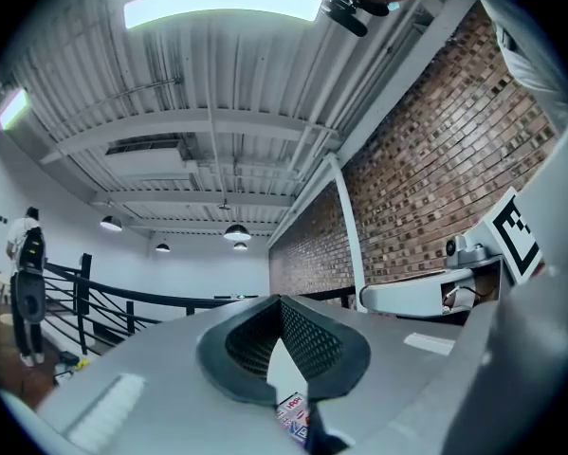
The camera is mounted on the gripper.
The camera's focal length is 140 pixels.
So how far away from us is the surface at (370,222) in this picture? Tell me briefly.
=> Estimated at 1.28 m.
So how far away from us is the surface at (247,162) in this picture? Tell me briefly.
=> Estimated at 2.19 m.
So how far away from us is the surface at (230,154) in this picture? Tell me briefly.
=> Estimated at 2.09 m.
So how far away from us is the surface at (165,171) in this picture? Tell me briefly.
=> Estimated at 1.73 m.
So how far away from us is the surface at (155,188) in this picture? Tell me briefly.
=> Estimated at 2.57 m.
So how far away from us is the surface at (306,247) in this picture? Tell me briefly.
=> Estimated at 2.70 m.
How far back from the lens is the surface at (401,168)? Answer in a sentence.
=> I'd say 0.93 m.
